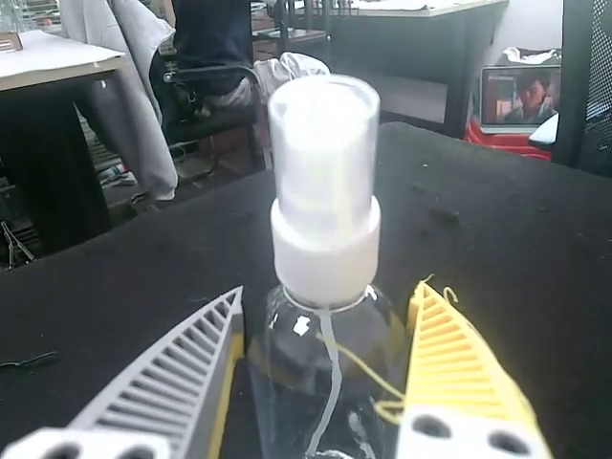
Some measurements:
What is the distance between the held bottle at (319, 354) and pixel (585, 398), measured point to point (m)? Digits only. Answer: 0.150
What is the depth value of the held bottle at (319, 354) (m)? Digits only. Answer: 0.105
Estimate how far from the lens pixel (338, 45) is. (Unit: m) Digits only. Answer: 1.962
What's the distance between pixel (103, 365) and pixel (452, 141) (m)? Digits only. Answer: 0.356
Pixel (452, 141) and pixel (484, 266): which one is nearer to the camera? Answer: pixel (484, 266)
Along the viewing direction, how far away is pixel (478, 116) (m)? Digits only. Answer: 1.275
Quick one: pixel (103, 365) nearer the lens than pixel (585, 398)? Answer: No
